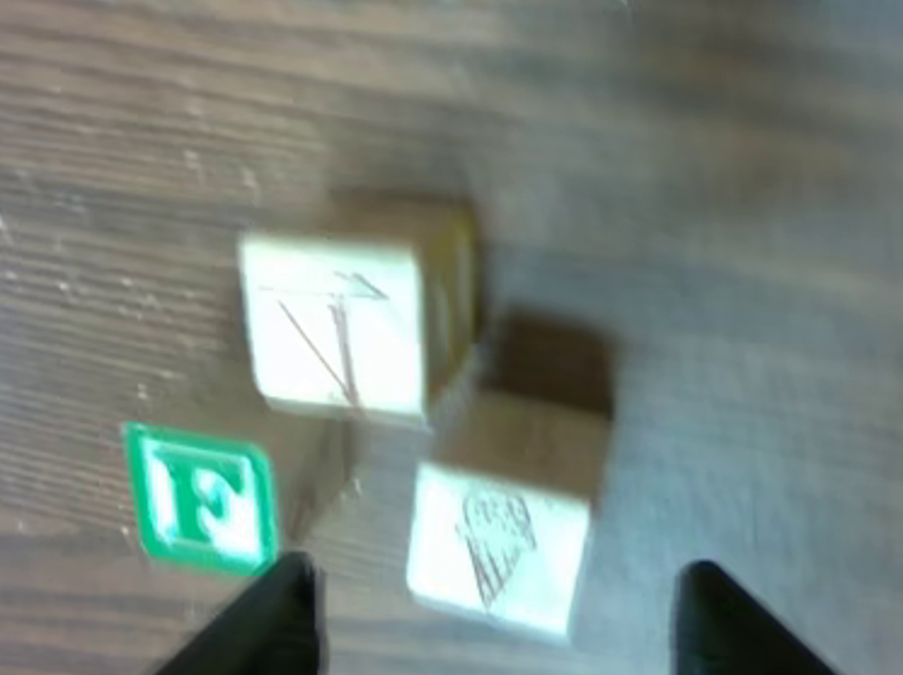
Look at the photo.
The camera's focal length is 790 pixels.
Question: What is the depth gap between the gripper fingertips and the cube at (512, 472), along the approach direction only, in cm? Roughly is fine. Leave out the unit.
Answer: 4

